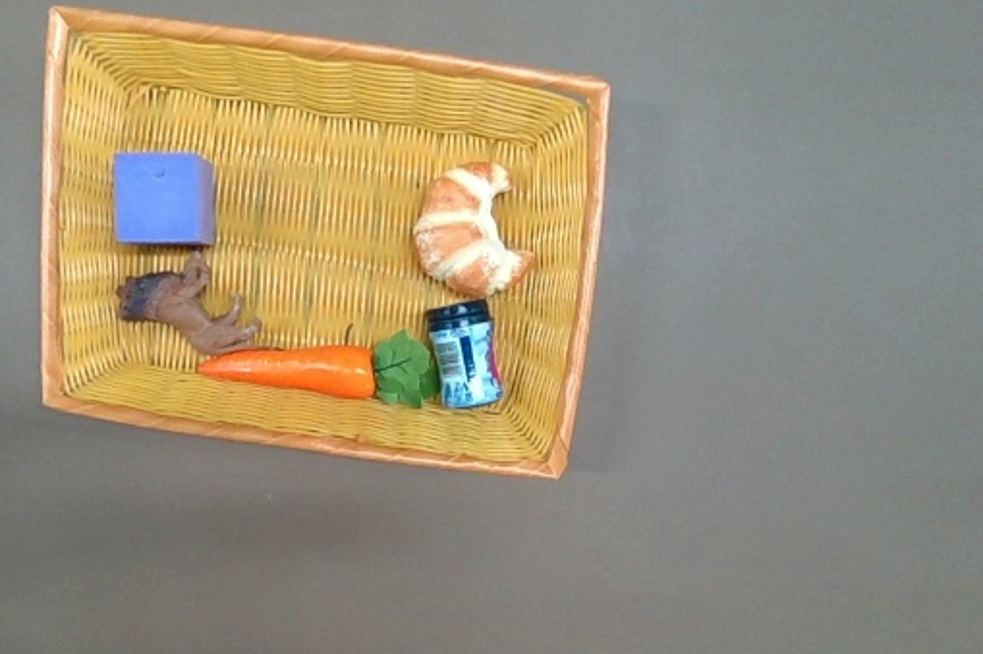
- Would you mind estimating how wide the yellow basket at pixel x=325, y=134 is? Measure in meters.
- About 0.40 meters.
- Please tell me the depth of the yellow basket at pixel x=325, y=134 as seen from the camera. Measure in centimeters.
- About 58 centimeters.
